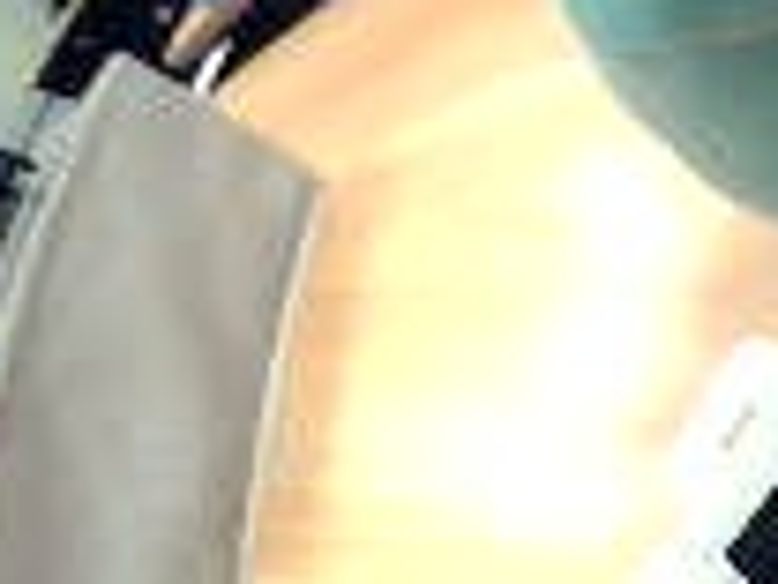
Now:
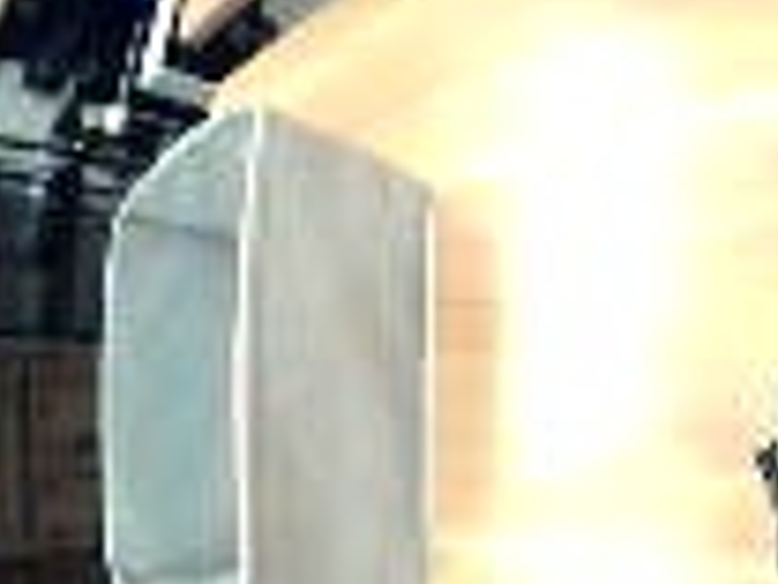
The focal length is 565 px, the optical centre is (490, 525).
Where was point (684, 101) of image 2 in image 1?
[592, 52]
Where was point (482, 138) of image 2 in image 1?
[383, 124]
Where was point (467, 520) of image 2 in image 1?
[296, 563]
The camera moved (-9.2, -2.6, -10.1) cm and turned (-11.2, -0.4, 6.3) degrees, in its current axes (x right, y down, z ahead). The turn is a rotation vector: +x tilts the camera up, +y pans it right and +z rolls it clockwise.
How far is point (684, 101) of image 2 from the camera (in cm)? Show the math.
In image 1: (592, 52)
Lens distortion: too large to triangulate
Depth by eye ≈ 27.8 cm
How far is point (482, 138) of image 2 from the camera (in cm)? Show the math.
In image 1: (383, 124)
Lens distortion: too large to triangulate
Depth by eye ≈ 36.0 cm
